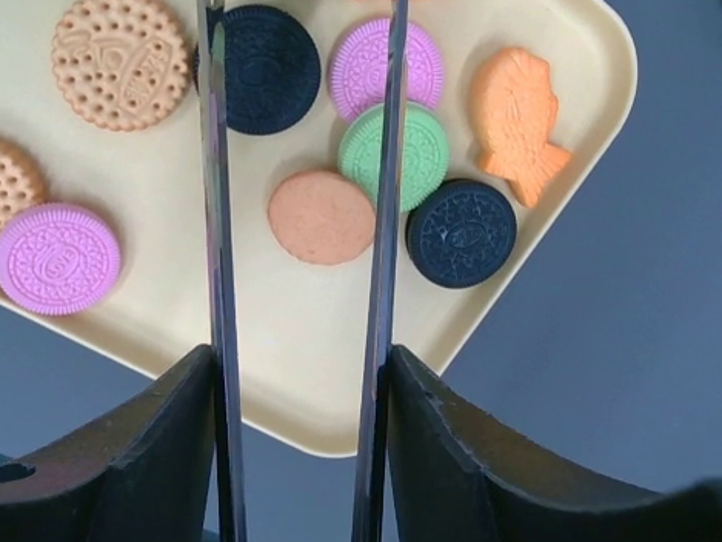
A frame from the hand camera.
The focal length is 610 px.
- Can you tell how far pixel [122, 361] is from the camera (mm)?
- 238 mm
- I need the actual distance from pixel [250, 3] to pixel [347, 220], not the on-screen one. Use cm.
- 9 cm
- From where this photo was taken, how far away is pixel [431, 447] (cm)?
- 9 cm
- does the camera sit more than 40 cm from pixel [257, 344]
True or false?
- false
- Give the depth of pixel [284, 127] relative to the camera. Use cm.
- 22 cm
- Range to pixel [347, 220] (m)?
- 0.24 m
